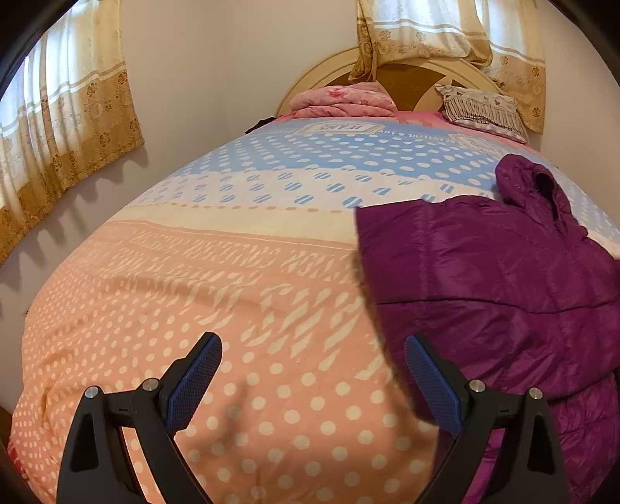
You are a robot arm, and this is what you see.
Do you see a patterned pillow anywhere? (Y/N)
Y
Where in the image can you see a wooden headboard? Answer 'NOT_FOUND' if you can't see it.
[414, 78]
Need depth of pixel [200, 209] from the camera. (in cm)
38.2 centimeters
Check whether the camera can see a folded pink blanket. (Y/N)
Y
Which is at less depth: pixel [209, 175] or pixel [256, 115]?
Pixel [209, 175]
